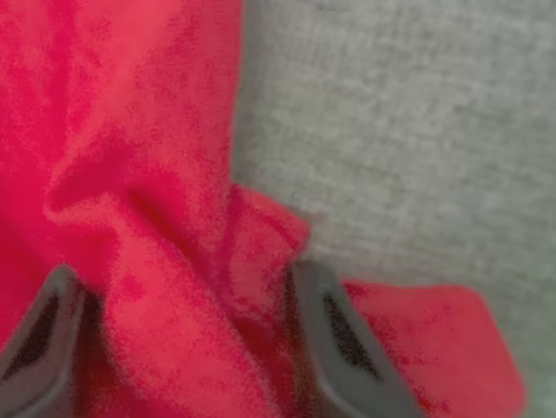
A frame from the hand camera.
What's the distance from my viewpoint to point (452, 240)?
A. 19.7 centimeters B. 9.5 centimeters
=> B
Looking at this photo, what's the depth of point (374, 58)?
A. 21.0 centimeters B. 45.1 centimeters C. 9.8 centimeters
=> C
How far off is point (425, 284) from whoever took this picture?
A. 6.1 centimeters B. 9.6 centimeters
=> B
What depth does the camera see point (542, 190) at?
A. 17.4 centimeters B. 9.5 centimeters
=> B
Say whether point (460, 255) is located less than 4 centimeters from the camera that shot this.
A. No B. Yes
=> A
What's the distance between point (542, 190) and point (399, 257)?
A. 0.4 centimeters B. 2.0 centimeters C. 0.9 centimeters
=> B
